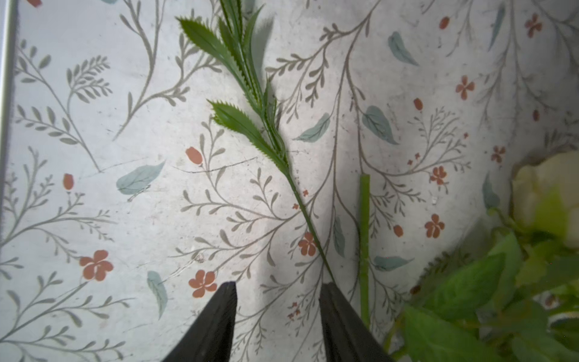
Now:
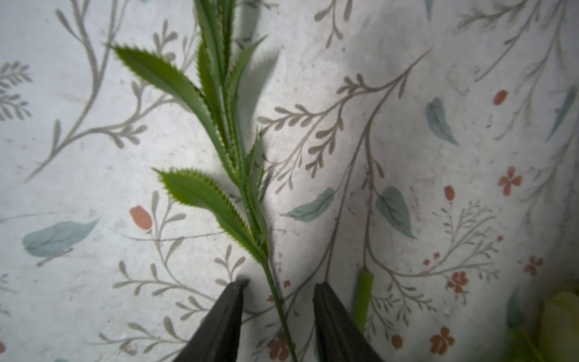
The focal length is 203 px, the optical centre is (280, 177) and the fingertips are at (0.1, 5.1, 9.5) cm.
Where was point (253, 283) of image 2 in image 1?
[280, 195]
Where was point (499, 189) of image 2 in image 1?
[457, 95]
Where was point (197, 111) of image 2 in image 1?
[227, 62]
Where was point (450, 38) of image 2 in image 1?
out of view
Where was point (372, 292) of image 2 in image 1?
[371, 192]
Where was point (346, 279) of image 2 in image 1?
[349, 184]
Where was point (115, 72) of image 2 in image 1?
[163, 52]
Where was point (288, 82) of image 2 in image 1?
[283, 38]
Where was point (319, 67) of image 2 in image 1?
[303, 23]
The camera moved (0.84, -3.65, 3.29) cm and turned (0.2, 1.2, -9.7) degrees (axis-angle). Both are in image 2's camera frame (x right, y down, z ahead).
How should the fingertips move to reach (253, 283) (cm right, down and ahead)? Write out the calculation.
Same point in image 1: (280, 195)
Lens distortion: small
Without the rotation = (280, 195) rotated by (-0.2, -1.2, 9.7) degrees = (273, 195)
Disparity in y = 195 - 283 = -88 px
Pixels from centre = 195 - 177 = 18 px
Depth = (focal length × move down - pixels from centre × move ahead) / disparity = (203 × (-3.65) - 18 × 3.29) / (-88) = (-740.95 - 59.22) / (-88) = -800.17 / (-88) = 9.1 cm
Right of the camera ≈ -1.2 cm
Down from the camera ≈ 4.4 cm
From the fingertips = (right, down, depth) - fingertips = (-1.2, 4.4, 9.1) - (0.1, 5.1, 9.5) = (-1.3, -0.7, -0.4) cm
If I closed now, would that point be between the fingertips? yes
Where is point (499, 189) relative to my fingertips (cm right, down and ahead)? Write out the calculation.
Same point in image 1: (457, 95)
Lens distortion: small, but non-square pixels can throw off triangulation
Depth by eye ≈ 10.7 cm
Right of the camera = (x - centre x) × depth / focal length = (499 - 280) × 10.7 / 203 = 11.5 cm
Down from the camera = (y - centre y) × depth / focal length = (189 - 177) × 10.7 / 203 = 0.6 cm
From the fingertips = (right, down, depth) - fingertips = (11.5, 0.6, 10.7) - (0.1, 5.1, 9.5) = (11.4, -4.5, 1.2) cm
If I closed now, would that point be between the fingertips? no
